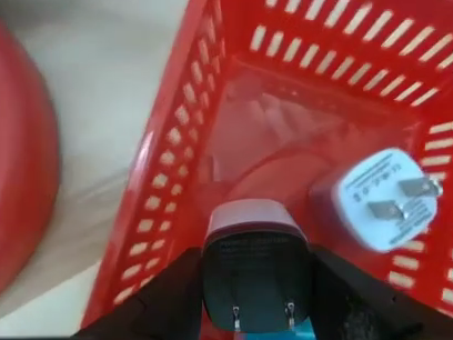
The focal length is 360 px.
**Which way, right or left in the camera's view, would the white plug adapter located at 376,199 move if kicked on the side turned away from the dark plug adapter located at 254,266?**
left

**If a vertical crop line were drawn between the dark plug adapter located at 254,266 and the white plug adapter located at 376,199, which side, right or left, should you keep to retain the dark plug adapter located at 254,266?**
left

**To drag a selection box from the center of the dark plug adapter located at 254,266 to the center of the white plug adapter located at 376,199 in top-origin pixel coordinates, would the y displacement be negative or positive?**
negative

